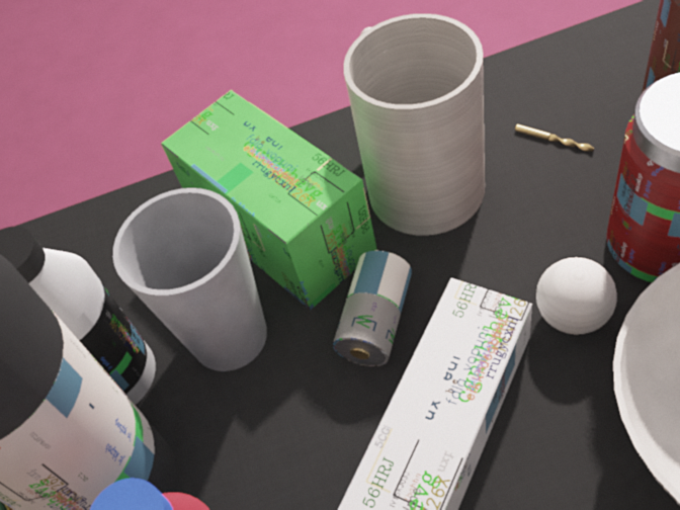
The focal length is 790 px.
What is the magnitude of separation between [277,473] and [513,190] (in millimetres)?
237

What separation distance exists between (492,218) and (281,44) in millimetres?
1367

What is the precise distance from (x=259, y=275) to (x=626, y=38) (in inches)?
12.68

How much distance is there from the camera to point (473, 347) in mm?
424

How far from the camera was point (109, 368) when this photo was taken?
1.457 feet

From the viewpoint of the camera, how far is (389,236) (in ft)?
1.71

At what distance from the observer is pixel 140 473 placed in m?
0.40

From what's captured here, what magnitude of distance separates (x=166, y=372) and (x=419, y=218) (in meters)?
0.18

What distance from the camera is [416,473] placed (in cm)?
39.0

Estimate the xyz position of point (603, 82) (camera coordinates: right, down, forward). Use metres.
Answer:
(0.186, -0.122, 0.570)

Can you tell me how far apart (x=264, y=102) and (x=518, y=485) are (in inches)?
53.86

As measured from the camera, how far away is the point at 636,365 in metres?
0.41

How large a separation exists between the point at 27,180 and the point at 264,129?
52.28 inches

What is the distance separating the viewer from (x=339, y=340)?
1.483 ft

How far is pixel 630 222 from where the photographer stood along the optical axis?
17.36 inches

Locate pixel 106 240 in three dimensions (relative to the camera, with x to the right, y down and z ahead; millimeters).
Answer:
(-166, -10, 559)

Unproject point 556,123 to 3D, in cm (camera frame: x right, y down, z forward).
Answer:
(14.9, -9.1, 55.5)

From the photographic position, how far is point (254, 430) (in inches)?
18.02
